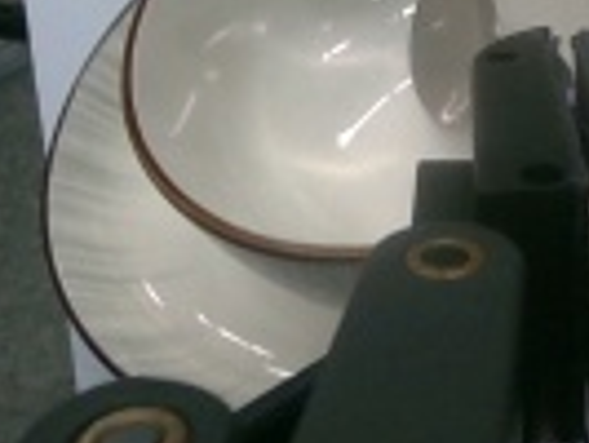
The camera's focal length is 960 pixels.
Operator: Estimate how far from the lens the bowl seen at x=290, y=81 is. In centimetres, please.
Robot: 22.7 cm
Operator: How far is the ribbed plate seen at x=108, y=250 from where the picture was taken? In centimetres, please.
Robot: 24.4 cm
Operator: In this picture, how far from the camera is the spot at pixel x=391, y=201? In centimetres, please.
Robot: 22.1 cm
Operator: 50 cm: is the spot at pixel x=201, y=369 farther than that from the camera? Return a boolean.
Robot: False
